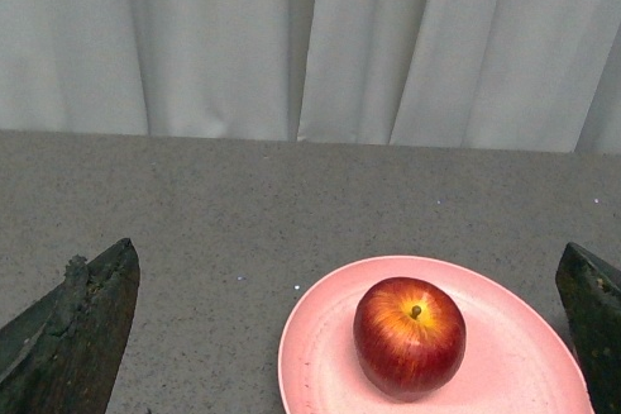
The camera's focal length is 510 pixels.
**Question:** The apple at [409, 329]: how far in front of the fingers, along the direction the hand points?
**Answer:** 16.1 cm

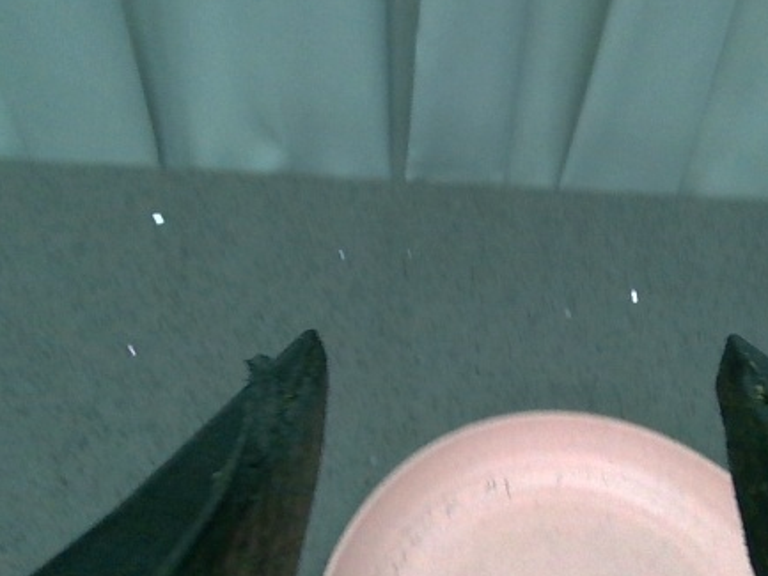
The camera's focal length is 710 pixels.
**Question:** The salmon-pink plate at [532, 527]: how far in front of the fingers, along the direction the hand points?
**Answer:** 14.2 cm

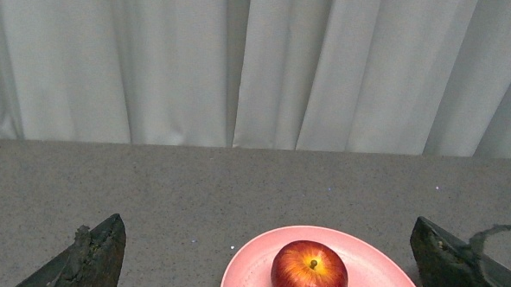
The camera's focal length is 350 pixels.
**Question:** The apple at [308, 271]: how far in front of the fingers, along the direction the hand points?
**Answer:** 16.5 cm

